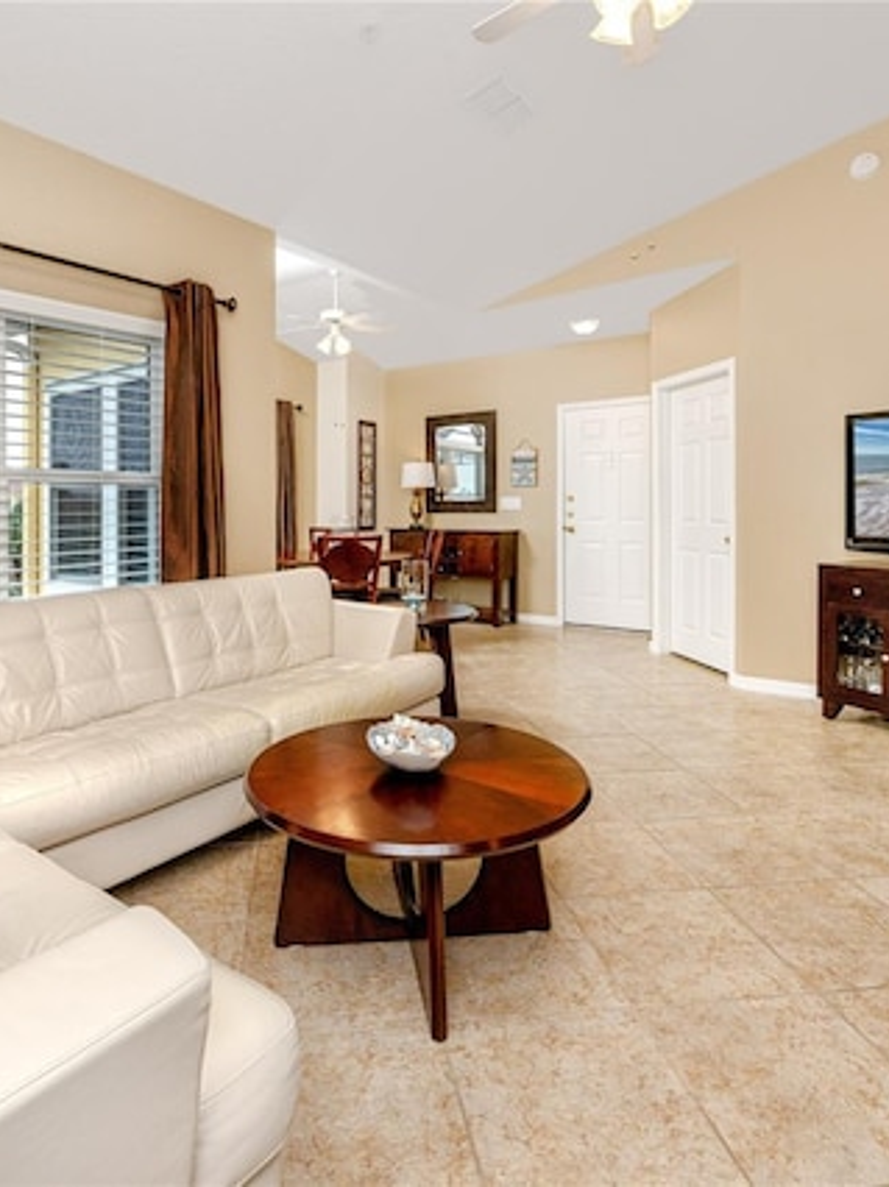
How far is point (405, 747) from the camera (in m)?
1.902
